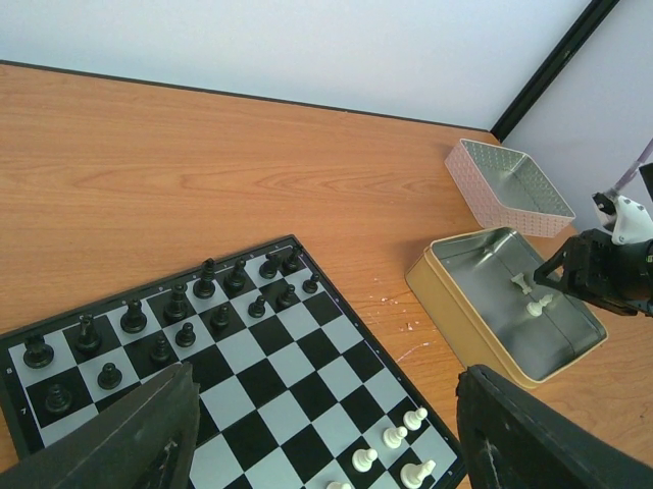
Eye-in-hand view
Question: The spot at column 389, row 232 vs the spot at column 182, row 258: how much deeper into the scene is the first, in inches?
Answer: 5.5

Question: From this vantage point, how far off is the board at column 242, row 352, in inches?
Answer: 13.2

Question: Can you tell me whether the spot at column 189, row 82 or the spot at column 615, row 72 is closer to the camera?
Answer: spot at column 189, row 82

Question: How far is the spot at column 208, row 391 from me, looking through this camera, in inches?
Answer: 12.0

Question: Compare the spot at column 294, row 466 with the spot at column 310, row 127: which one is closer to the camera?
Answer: spot at column 294, row 466

